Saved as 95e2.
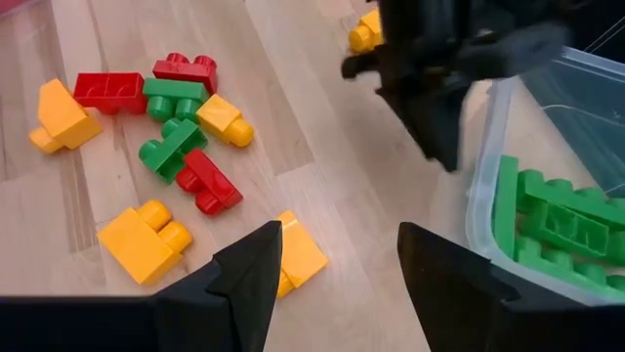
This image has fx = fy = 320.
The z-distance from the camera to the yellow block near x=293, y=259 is 11.5 inches.
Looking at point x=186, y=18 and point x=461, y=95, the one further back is point x=186, y=18.
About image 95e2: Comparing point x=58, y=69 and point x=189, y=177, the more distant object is point x=58, y=69.
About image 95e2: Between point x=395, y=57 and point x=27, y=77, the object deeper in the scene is point x=27, y=77.
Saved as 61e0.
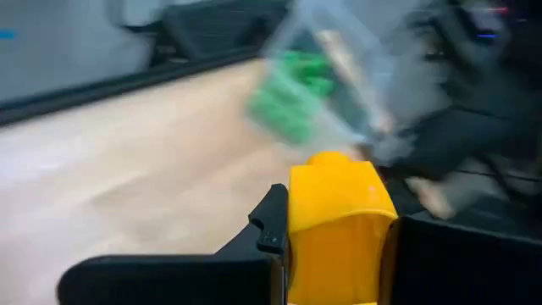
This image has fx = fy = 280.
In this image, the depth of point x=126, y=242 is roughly 12.5 inches.
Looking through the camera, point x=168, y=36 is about 32.5 inches away.
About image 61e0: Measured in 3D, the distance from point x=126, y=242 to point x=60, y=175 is 4.2 inches.
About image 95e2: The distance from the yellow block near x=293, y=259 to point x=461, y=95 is 7.8 inches.
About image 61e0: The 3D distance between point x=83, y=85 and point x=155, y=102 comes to 3.5 inches.
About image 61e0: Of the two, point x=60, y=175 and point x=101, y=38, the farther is point x=101, y=38.
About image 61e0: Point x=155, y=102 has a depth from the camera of 15.7 inches.
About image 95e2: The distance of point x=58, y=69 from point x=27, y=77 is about 1.3 inches.
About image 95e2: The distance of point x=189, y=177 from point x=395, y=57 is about 8.6 inches.
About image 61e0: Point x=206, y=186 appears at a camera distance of 15.6 inches.
